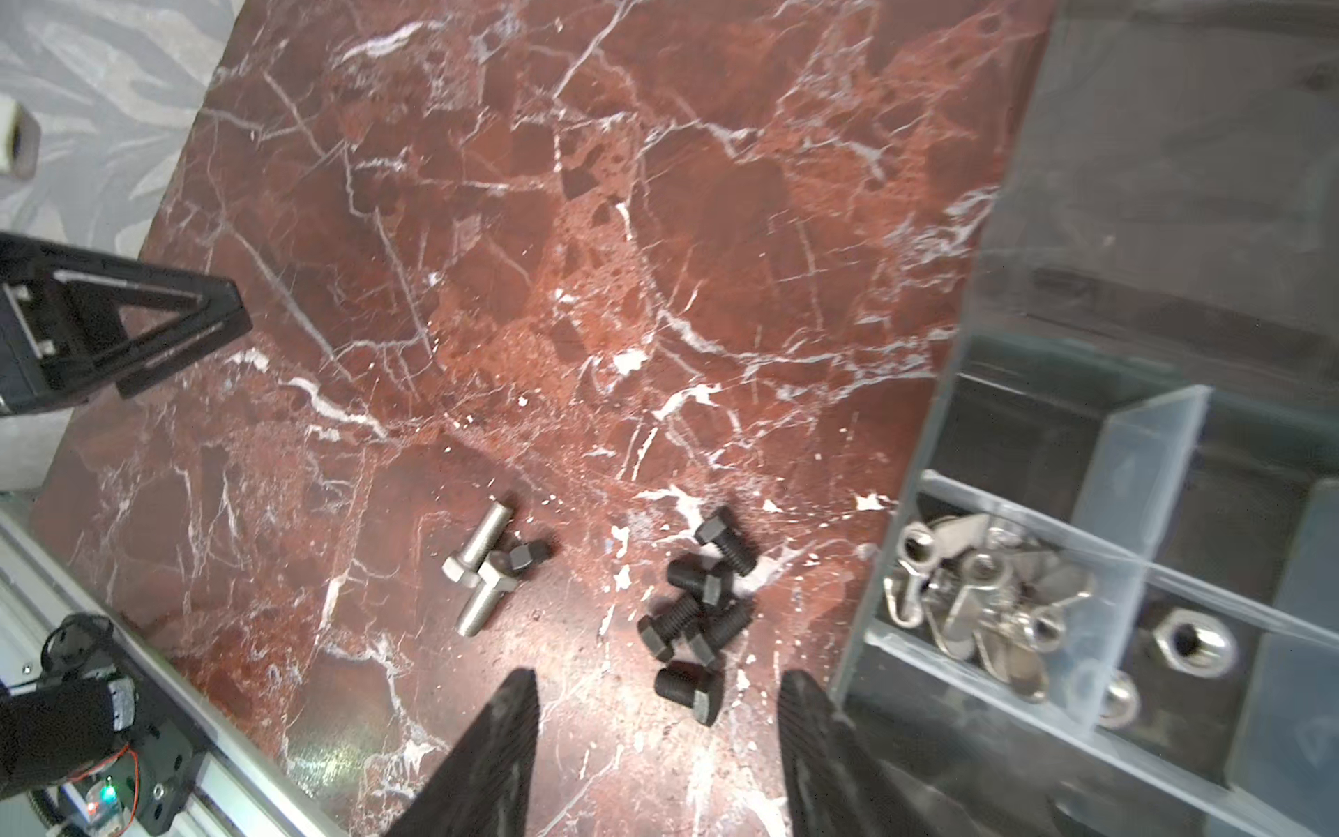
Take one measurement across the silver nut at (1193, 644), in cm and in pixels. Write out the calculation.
Real span ≈ 2.4 cm
Endpoints: (1184, 673), (1205, 613)
Apparent span = sqrt((1205 - 1184)^2 + (673 - 613)^2) = 64 px
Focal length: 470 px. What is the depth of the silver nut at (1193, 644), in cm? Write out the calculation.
Distance = focal length * real span / apparent span = 470 * 2.4 / 64 = 17.6 cm
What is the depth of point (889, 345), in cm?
25.4
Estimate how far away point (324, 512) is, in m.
0.352
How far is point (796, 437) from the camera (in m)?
0.262
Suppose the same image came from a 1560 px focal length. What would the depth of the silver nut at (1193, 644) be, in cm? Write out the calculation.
Distance = focal length * real span / apparent span = 1560 * 2.4 / 64 = 58.5 cm
